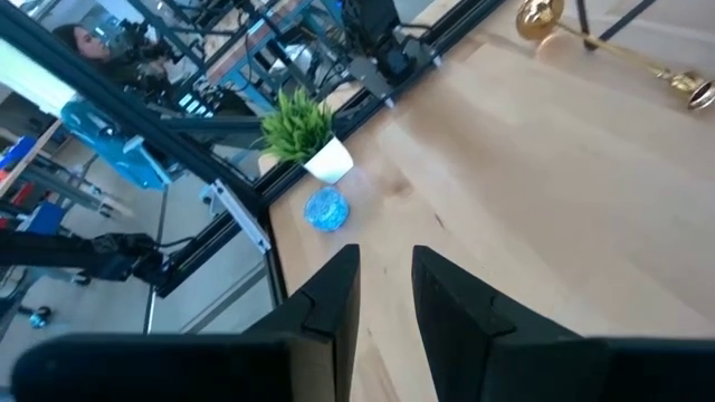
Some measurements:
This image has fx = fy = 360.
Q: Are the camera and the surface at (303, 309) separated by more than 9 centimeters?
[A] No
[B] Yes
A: [A] No
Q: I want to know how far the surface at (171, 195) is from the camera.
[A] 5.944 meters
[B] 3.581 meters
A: [B] 3.581 meters
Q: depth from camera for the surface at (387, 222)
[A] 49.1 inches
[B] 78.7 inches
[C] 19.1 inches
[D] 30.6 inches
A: [C] 19.1 inches
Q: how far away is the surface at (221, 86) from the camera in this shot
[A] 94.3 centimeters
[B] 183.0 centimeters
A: [B] 183.0 centimeters
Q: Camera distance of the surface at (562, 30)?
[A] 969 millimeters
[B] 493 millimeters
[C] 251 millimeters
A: [B] 493 millimeters
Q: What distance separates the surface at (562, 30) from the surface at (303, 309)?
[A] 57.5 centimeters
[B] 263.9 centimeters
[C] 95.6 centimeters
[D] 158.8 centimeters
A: [A] 57.5 centimeters
